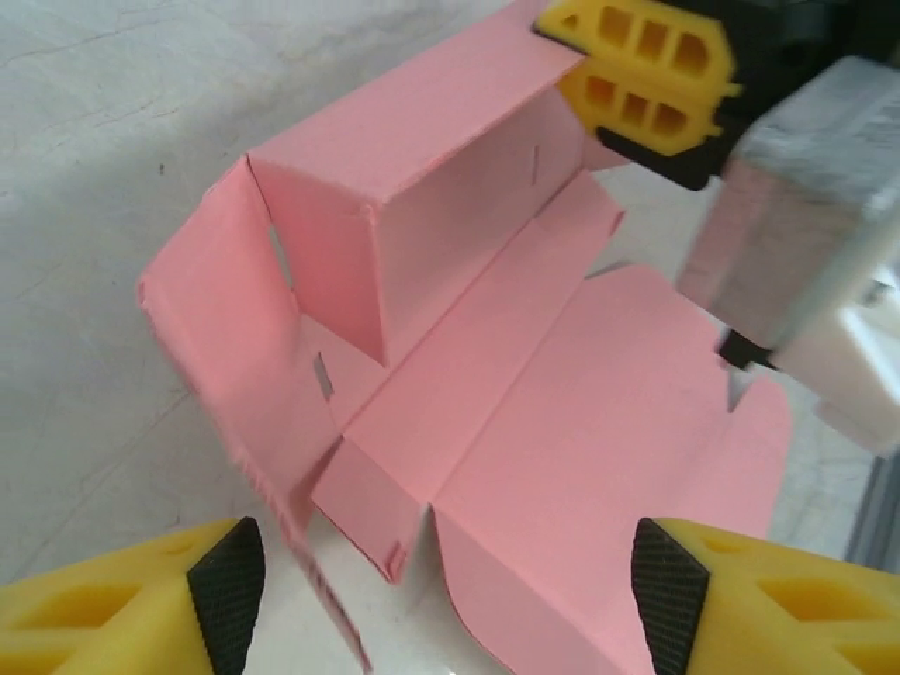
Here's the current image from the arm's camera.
From the wrist camera view, how far is the pink paper box near (564,408) from the fingertips, in cm? A rough figure will do. Leave out the unit.

16

